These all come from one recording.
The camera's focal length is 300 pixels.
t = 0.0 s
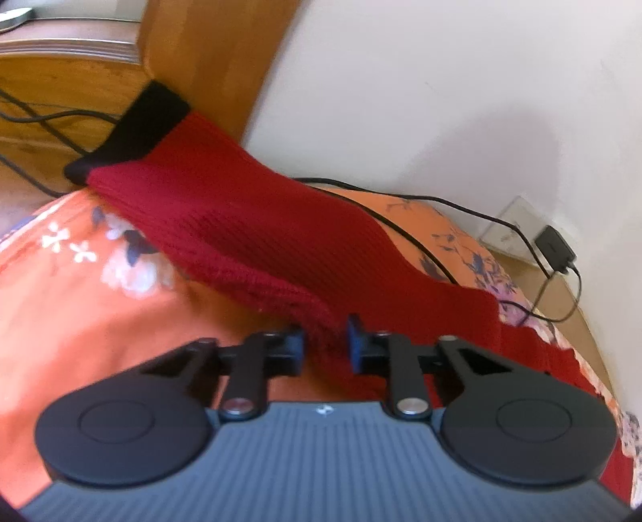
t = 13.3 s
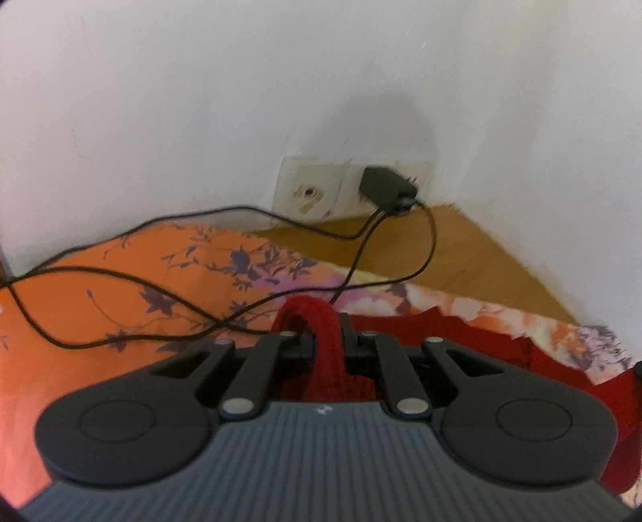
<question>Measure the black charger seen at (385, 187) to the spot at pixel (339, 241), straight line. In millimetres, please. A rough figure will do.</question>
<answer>Around 92 mm.</answer>
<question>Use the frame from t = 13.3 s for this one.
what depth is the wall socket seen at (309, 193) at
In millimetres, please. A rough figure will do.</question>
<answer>That's 368 mm.</answer>
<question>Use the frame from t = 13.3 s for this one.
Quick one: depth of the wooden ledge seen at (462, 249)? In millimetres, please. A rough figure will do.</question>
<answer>Maybe 476 mm.</answer>
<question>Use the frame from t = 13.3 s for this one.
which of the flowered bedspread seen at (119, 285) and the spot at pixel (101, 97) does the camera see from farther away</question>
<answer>My answer is the flowered bedspread seen at (119, 285).</answer>
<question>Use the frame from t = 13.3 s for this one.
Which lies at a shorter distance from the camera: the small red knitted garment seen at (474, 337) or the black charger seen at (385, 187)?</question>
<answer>The nearer one is the small red knitted garment.</answer>
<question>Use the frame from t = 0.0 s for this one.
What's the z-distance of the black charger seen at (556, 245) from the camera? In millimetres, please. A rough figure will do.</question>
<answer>It's 370 mm away.</answer>
